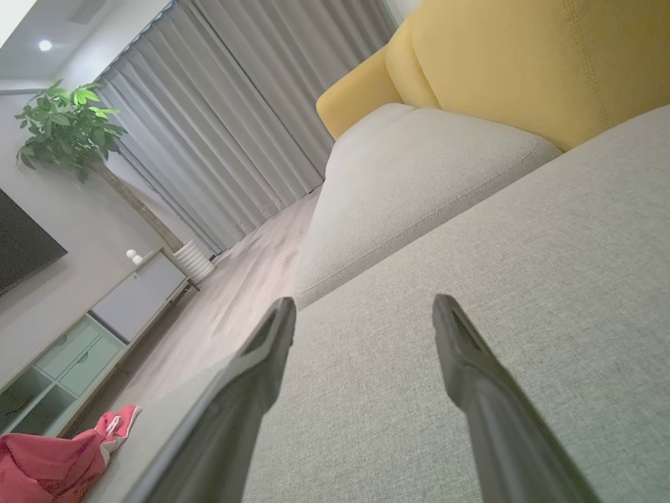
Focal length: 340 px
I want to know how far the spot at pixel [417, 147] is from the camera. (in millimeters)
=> Depth: 885 millimeters.
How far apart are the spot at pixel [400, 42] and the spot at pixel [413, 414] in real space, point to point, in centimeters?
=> The distance is about 177.7 centimeters.
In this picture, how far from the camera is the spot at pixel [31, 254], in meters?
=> Somewhere near 2.354 meters.
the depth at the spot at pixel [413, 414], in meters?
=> Around 0.214 meters.
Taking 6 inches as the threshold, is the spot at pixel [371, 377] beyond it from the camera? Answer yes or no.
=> Yes
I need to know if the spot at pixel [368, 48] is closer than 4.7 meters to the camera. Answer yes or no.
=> Yes
